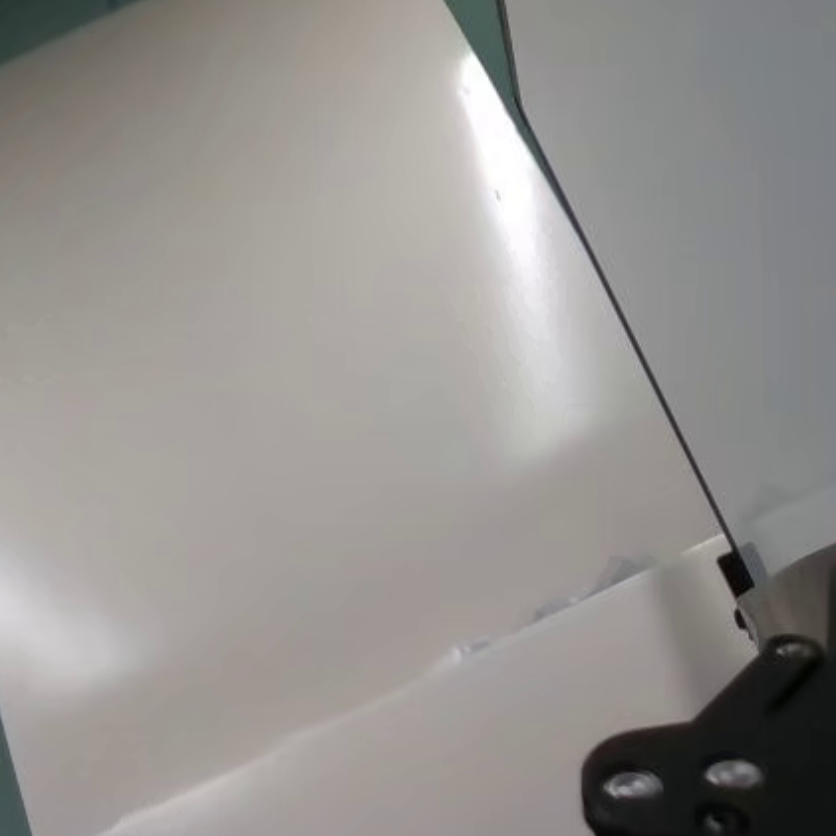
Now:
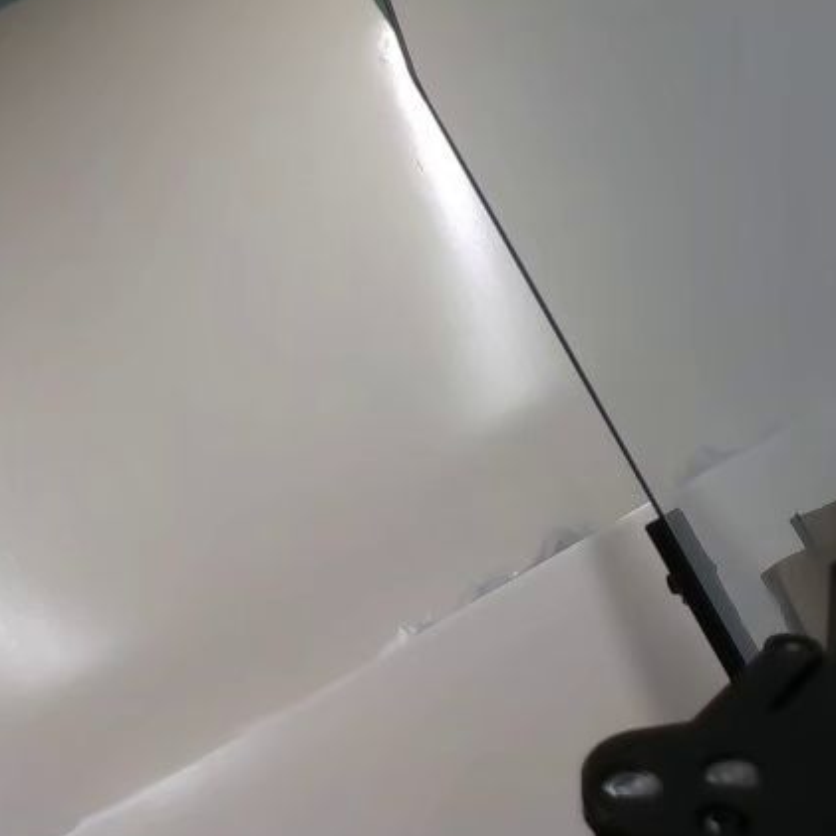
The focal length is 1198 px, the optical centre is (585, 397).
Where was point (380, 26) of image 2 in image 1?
[466, 59]
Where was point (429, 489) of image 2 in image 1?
[488, 512]
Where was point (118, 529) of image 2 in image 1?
[177, 532]
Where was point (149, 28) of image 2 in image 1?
[241, 47]
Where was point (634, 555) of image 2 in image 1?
[697, 590]
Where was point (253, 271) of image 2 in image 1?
[327, 287]
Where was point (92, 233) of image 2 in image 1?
[172, 241]
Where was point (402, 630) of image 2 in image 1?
[455, 649]
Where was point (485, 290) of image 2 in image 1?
[554, 320]
